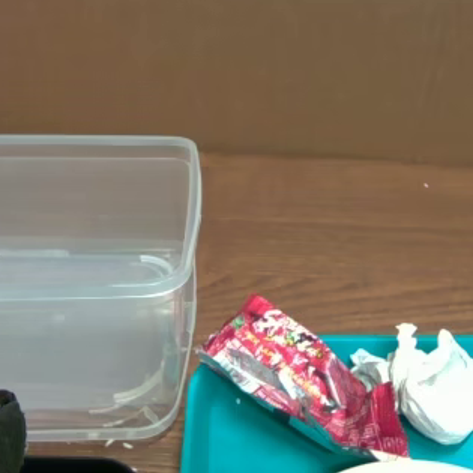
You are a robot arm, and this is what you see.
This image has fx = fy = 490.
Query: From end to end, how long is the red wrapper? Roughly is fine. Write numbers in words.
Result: Five inches.
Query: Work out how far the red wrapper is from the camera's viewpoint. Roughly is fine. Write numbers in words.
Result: Eleven inches.
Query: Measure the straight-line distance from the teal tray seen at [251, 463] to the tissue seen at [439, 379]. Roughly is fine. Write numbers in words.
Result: Five inches.
